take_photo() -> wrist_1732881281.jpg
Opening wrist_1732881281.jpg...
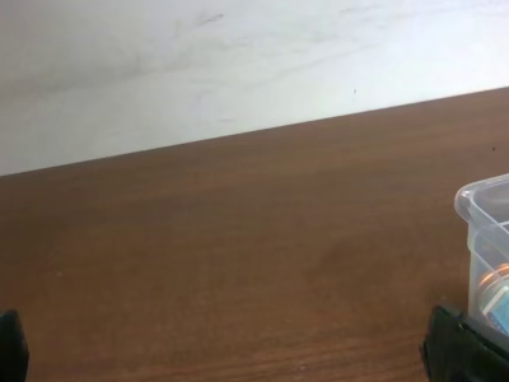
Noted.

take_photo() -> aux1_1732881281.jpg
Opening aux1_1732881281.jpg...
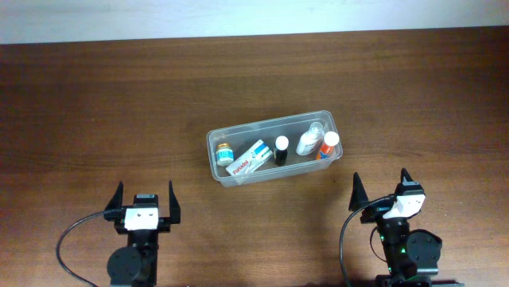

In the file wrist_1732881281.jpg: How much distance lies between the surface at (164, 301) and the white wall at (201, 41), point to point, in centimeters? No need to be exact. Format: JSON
{"value_cm": 36}

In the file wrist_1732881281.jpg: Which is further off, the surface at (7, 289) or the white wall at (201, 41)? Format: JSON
{"value": "white wall at (201, 41)"}

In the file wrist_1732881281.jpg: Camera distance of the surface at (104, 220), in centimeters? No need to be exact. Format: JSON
{"value_cm": 48}

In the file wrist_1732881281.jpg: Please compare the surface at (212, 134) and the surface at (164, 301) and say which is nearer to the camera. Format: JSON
{"value": "surface at (164, 301)"}

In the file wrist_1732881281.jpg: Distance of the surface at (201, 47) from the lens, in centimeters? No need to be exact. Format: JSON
{"value_cm": 56}

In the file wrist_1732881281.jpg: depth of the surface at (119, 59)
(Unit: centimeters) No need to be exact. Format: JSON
{"value_cm": 56}

